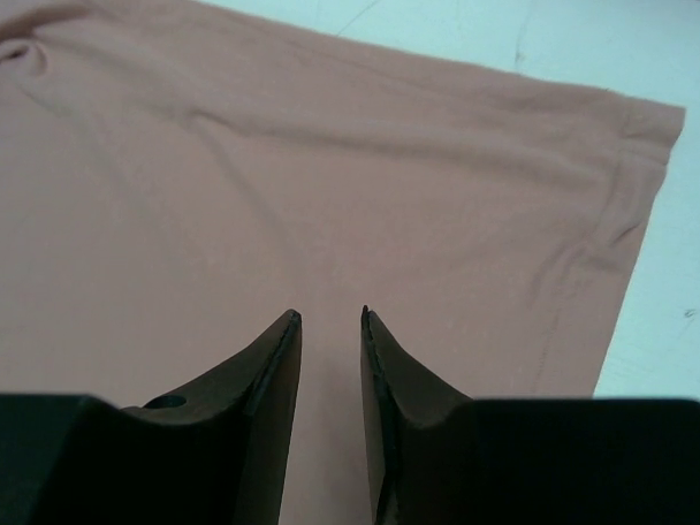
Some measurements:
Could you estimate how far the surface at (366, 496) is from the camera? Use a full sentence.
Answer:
The camera sees the surface at (366, 496) at a depth of 21.2 centimeters.
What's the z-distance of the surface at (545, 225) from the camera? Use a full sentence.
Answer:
The range from the camera to the surface at (545, 225) is 23.4 centimeters.
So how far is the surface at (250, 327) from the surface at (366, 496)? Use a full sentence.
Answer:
The actual distance between the surface at (250, 327) and the surface at (366, 496) is close to 10.3 centimeters.
